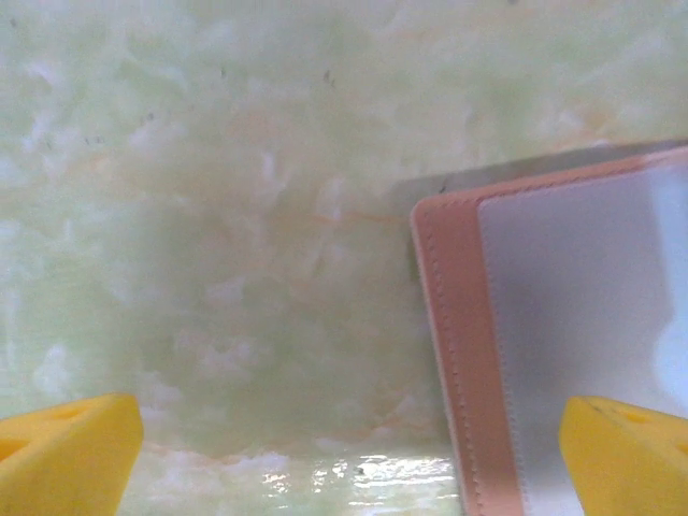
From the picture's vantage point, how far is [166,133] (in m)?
0.116

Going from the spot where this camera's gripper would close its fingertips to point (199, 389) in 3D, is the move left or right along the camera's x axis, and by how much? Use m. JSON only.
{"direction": "left", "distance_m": 0.041}

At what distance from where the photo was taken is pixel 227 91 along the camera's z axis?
0.378 feet

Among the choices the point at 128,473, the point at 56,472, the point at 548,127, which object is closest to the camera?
the point at 56,472

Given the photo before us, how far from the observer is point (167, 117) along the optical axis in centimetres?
11.6

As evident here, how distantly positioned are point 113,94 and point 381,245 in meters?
0.085

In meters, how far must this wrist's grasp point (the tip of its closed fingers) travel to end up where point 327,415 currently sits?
0.026

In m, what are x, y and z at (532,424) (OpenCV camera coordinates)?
(0.051, 0.045, 0.113)

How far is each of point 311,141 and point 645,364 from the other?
0.107 m

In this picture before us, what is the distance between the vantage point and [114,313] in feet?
0.387

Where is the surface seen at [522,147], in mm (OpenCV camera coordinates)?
(48, -29, 112)

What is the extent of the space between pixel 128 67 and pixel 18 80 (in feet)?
0.104

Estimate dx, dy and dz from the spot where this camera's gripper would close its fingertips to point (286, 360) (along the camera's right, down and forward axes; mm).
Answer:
(-17, -1, 21)

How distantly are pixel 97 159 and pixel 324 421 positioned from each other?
97 mm

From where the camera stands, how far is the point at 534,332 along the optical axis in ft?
0.369

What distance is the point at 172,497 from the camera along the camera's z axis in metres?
0.118

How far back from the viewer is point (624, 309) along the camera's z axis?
0.363ft

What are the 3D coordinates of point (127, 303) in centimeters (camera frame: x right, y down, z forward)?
(-6.1, 1.3, 11.8)

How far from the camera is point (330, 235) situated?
0.115m

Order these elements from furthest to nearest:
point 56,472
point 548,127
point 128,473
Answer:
point 548,127 > point 128,473 > point 56,472

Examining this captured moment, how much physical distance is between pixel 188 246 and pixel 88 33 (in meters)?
0.066

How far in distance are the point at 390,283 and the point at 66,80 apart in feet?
0.350

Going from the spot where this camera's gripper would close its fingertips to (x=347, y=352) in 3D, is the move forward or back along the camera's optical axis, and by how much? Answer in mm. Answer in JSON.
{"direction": "forward", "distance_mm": 20}

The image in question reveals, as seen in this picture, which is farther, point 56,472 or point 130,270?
point 130,270

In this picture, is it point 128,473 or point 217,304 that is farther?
point 217,304

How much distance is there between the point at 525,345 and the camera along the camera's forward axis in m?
0.113

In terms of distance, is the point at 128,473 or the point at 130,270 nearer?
the point at 128,473
